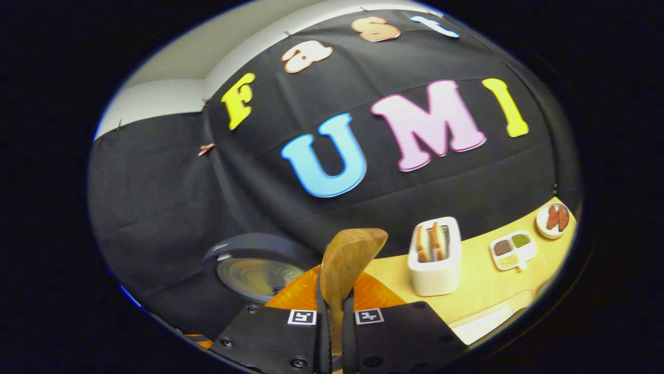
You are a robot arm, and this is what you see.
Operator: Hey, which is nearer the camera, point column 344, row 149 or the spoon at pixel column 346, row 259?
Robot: the spoon at pixel column 346, row 259
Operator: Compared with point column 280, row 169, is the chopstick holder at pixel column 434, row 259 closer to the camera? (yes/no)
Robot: yes
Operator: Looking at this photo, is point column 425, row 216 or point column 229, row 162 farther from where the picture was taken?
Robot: point column 229, row 162
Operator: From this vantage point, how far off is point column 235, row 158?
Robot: around 27.0 inches
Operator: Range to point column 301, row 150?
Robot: around 24.8 inches
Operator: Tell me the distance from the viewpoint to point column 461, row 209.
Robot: around 19.3 inches
